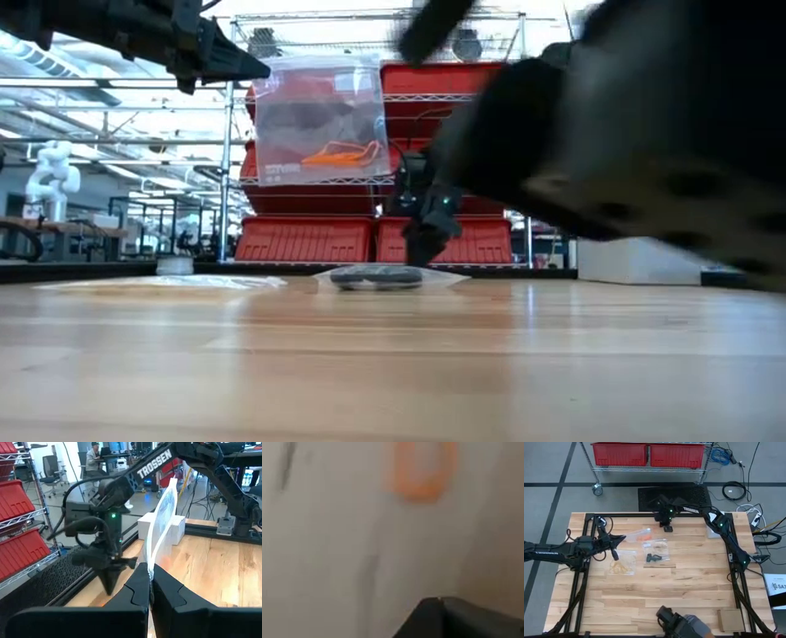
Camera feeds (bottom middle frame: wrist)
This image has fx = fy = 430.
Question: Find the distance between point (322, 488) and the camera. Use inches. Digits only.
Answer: 4.5

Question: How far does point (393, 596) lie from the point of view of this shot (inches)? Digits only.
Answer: 4.4

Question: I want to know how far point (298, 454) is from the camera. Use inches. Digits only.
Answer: 4.5

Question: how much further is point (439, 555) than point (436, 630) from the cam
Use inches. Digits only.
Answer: 1.1

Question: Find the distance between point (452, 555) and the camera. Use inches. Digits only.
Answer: 4.4

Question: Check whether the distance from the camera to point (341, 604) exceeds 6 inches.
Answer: no

